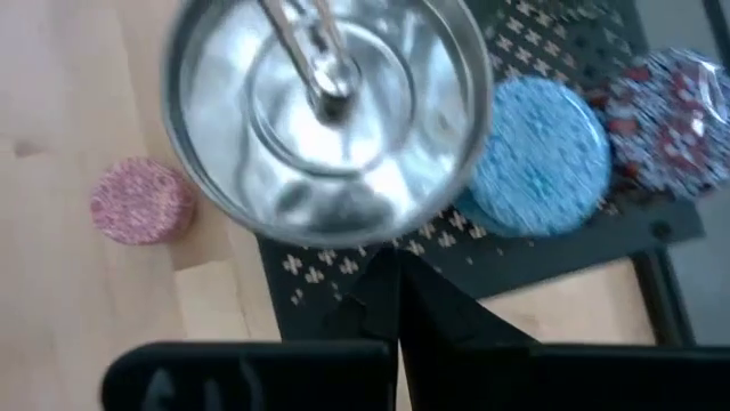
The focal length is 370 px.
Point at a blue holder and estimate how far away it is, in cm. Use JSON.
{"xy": [537, 156], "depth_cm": 14.2}
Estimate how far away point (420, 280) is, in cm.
8.3
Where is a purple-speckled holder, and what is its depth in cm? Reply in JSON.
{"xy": [668, 109], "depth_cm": 14.6}
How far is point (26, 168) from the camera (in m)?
0.286
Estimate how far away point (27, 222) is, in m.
0.283
